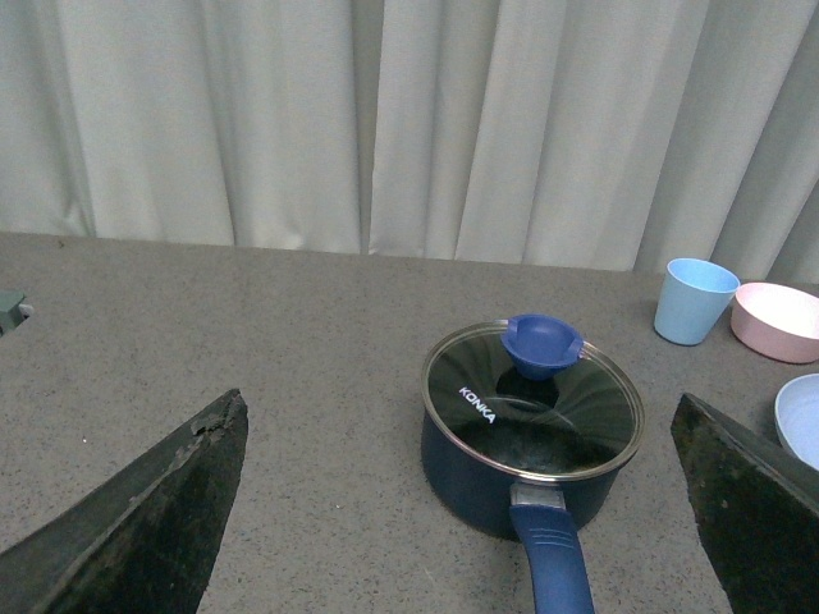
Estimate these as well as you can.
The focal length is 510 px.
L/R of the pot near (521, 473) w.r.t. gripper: right
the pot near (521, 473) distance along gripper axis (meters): 0.149
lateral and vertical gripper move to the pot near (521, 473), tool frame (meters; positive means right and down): (0.061, 0.179)
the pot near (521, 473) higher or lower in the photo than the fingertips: lower
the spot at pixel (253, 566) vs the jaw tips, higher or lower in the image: lower
